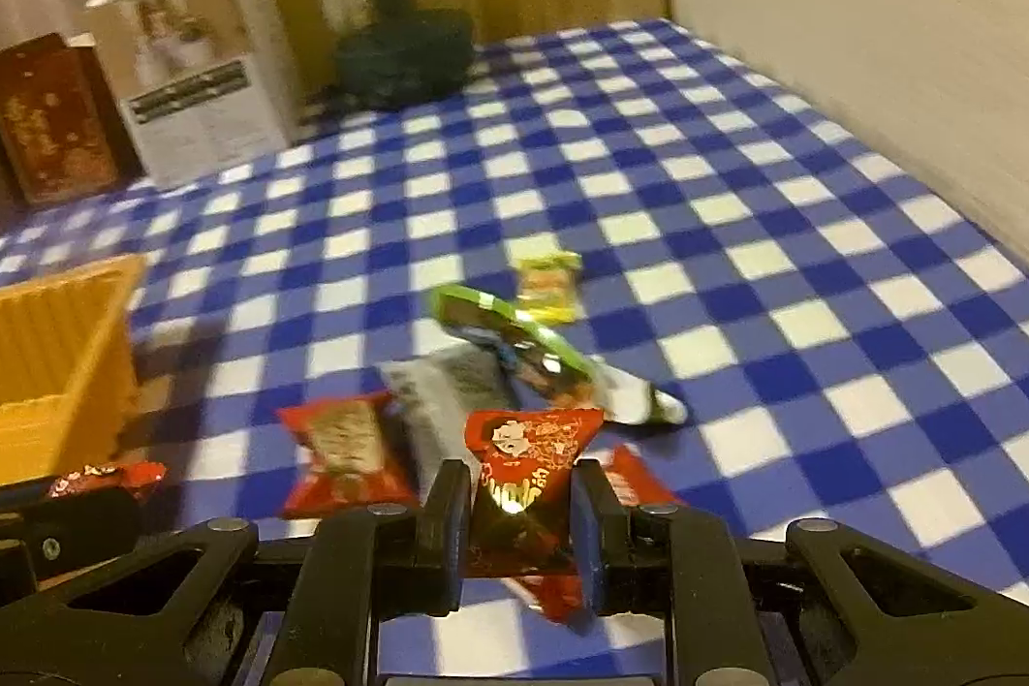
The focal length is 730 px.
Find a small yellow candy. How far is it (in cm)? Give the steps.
Position in the image: (547, 283)
Edges: (516, 291), (580, 287)
Apparent span = sqrt((580 - 516)^2 + (291 - 287)^2) = 64 px
Physical span: about 3.2 cm
Distance from the camera = focal length * physical span / apparent span = 730 * 3.2 / 64 = 36.5 cm
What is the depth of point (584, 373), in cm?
27.7
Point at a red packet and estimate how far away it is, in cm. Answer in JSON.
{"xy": [342, 452], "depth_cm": 26.3}
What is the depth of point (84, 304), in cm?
35.2
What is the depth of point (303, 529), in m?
0.27
